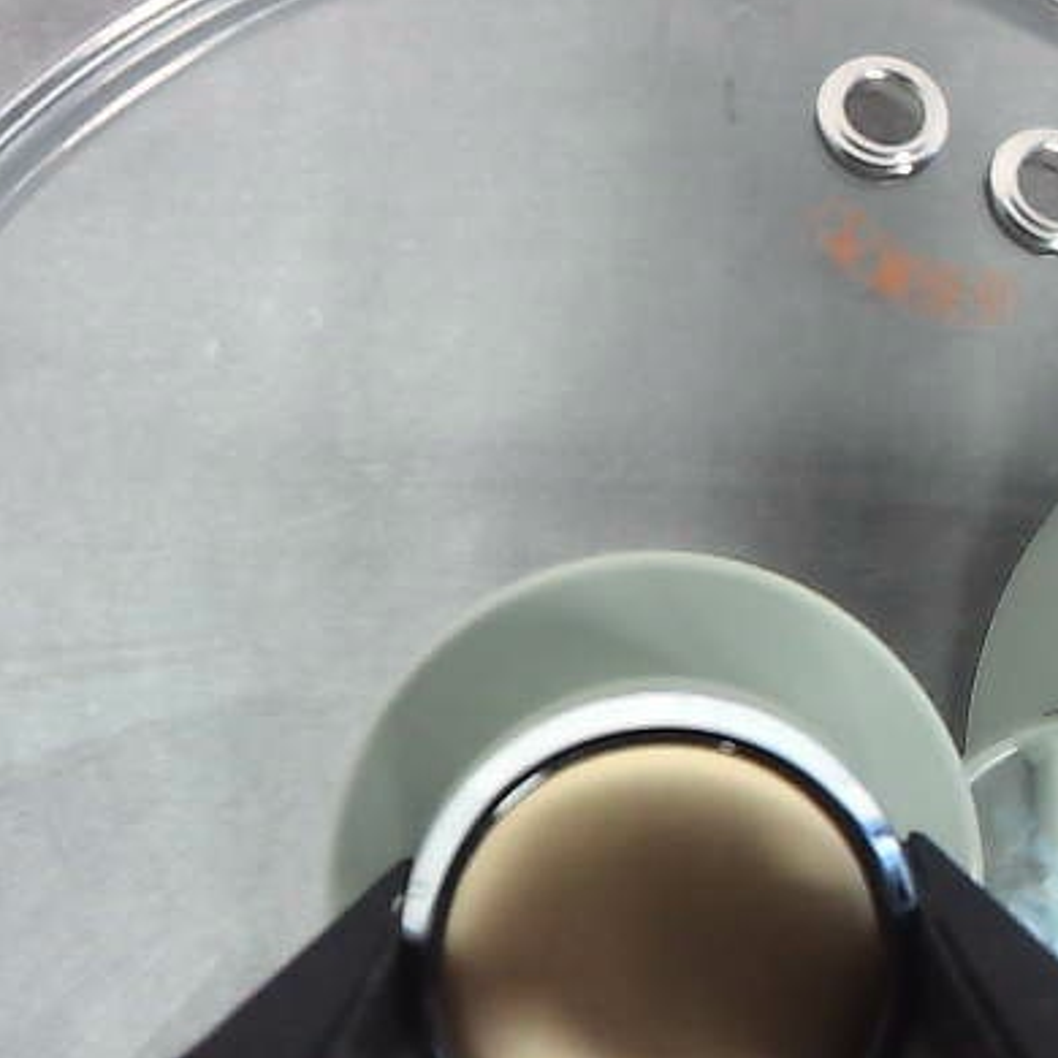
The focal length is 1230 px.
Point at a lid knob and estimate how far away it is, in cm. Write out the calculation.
Position in the image: (665, 950)
Opposite edges: (401, 933), (903, 977)
Size in the image = √((903 − 401)² + (977 − 933)²) = 504 px
True size ≈ 4.3 cm
Depth = focal length × true size ÷ size in the image = 1230 × 4.3 ÷ 504 = 10.5 cm
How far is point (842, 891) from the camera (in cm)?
10.3
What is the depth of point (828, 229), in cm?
41.5
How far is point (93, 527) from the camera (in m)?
0.42
